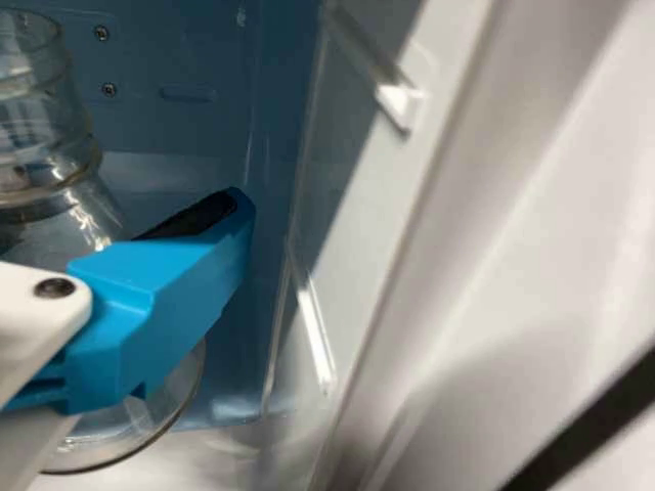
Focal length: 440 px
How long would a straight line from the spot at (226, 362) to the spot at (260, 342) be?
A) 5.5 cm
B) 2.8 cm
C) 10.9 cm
B

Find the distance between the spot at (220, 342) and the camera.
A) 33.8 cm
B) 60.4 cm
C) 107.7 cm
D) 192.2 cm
A

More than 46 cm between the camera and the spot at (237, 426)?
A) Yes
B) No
B

